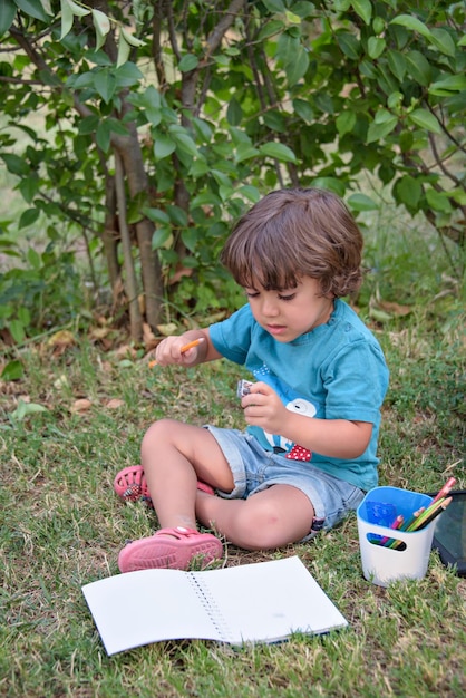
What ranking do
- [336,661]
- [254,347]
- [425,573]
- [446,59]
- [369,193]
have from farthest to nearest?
[369,193]
[446,59]
[254,347]
[425,573]
[336,661]

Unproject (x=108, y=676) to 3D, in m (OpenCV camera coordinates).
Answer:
(-0.22, 0.59, 1.57)

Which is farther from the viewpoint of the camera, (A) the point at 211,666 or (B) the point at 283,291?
(B) the point at 283,291

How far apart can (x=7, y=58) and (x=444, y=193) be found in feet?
5.94

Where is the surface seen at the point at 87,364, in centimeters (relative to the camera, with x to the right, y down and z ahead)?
(-51, 5, 304)

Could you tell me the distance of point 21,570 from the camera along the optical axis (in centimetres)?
198

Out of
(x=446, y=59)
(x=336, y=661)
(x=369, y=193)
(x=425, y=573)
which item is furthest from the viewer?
(x=369, y=193)

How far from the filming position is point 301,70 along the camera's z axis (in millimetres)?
2824

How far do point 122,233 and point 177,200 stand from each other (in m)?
0.24

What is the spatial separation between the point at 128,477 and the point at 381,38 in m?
1.63

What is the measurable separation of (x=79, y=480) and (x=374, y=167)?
5.55 feet

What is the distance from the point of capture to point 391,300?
134 inches

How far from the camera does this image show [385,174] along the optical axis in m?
3.27

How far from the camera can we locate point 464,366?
2.80 metres

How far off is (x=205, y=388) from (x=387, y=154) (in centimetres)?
112

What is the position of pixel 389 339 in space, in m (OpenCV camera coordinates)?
(0.54, -0.03, 3.03)

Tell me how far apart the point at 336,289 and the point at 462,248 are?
5.22 ft

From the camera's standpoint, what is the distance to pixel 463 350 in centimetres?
291

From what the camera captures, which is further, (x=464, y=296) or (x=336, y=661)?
(x=464, y=296)

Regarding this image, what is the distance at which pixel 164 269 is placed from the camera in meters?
3.33

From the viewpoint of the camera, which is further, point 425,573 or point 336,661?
point 425,573

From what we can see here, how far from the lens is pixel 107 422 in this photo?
2.71 metres

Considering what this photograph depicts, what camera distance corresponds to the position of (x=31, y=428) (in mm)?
2752
